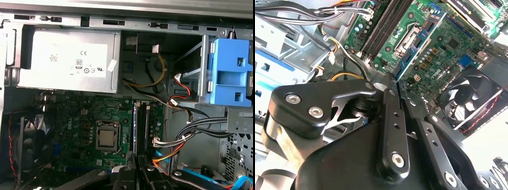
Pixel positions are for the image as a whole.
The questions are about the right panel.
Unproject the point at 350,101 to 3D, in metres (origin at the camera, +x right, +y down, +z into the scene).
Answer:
(-0.022, 0.005, 0.112)

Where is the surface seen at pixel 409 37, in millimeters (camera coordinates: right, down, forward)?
(55, -109, 305)

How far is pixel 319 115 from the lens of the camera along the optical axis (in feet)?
0.24

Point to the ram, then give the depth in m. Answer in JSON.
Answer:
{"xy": [419, 39], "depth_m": 0.155}

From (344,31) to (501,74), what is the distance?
0.29 m

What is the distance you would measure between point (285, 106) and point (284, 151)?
0.02 m

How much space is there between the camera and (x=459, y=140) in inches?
4.13

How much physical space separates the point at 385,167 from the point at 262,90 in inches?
7.99

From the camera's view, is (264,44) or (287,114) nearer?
(287,114)

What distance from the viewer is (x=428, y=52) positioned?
1.042 feet

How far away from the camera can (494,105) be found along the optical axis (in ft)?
0.72

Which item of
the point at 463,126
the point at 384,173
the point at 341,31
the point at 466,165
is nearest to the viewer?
the point at 384,173

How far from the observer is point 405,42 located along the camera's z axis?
12.17 inches

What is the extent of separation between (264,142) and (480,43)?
0.37 m

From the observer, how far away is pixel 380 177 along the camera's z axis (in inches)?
2.49

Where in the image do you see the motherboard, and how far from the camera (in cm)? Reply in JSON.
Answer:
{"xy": [445, 43], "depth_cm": 31.6}

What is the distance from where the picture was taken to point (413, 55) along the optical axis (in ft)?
0.51

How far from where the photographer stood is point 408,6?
0.915ft

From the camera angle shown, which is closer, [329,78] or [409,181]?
[409,181]
